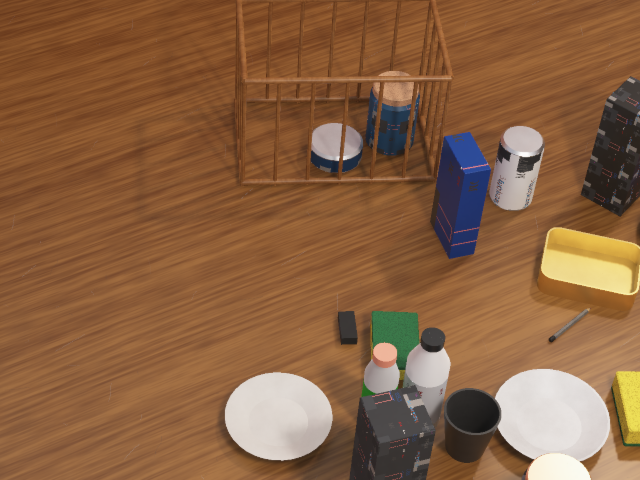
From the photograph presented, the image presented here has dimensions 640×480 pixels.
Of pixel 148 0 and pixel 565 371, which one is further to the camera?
pixel 148 0

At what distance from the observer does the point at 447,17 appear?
2447 mm

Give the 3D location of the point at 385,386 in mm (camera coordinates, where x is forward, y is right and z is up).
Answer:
(1756, 83, -185)

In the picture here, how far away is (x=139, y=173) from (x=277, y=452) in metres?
0.559

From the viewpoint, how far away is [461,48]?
239.0 centimetres

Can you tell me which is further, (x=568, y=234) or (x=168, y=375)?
(x=568, y=234)

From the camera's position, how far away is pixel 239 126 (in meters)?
2.167

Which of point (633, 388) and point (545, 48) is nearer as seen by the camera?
point (633, 388)

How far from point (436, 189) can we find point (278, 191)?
0.813ft

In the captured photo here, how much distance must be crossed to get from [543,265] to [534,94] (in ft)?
1.277

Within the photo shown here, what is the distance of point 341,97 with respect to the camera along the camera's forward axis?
226.9 cm

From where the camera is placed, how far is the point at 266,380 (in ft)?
6.100

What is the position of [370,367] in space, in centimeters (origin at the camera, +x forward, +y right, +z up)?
(175.7, 6.4, -16.1)

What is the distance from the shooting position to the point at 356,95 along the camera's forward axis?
2271 millimetres

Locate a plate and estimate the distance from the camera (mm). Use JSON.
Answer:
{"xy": [278, 416], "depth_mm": 1834}

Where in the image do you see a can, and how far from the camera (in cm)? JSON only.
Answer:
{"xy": [516, 168], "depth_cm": 205.7}

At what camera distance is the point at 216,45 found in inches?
92.85

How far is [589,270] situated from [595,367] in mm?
179

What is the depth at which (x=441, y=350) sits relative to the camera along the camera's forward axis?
68.51 inches
